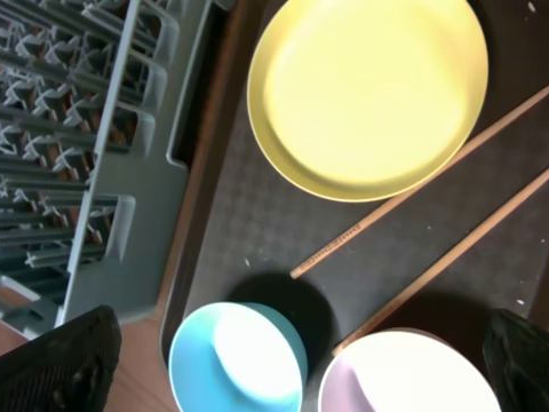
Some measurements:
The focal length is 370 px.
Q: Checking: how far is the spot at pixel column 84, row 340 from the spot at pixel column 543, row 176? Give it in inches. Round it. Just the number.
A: 11
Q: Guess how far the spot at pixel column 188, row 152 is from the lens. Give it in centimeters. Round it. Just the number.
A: 37
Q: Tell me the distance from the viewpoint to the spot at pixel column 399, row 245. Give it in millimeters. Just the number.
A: 285
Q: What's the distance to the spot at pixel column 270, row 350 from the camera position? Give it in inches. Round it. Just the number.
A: 13
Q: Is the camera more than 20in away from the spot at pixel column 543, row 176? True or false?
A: false
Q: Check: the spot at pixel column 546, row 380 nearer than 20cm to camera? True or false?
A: true
